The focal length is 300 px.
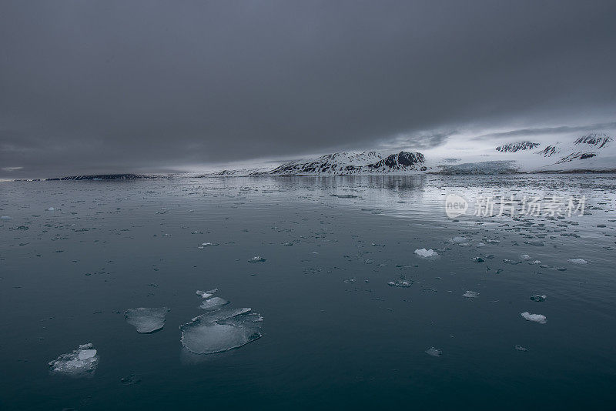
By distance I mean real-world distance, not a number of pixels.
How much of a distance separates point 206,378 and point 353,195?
108ft

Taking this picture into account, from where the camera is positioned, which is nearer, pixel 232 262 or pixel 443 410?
pixel 443 410

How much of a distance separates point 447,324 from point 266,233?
9.62 metres

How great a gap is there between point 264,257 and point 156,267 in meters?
3.27

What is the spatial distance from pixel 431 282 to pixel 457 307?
1.42 metres

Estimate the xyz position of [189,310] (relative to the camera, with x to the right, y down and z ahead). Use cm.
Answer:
(-247, 220, 637)

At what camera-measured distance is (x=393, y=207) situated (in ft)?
75.2

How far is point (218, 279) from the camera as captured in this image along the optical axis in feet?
26.6

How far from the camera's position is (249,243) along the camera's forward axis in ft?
40.0

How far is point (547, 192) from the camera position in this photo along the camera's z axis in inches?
1417

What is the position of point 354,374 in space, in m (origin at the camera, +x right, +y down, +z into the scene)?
(0.66, 2.40, 4.32)

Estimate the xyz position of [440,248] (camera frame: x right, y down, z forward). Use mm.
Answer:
(4635, 1500, 10688)

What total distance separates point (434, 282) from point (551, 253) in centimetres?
521

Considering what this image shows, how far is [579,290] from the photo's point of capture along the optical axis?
6887mm

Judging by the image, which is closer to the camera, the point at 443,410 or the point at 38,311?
the point at 443,410

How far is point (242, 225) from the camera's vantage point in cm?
1645

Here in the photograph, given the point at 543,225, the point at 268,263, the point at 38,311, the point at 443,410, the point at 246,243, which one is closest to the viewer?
the point at 443,410

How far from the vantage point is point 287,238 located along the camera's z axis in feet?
42.6

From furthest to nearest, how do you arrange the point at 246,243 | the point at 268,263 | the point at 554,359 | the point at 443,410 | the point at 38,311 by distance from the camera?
the point at 246,243 → the point at 268,263 → the point at 38,311 → the point at 554,359 → the point at 443,410

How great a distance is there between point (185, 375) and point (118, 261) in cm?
706

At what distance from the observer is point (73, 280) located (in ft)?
26.7

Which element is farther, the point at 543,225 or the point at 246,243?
the point at 543,225

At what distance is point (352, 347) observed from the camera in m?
4.92
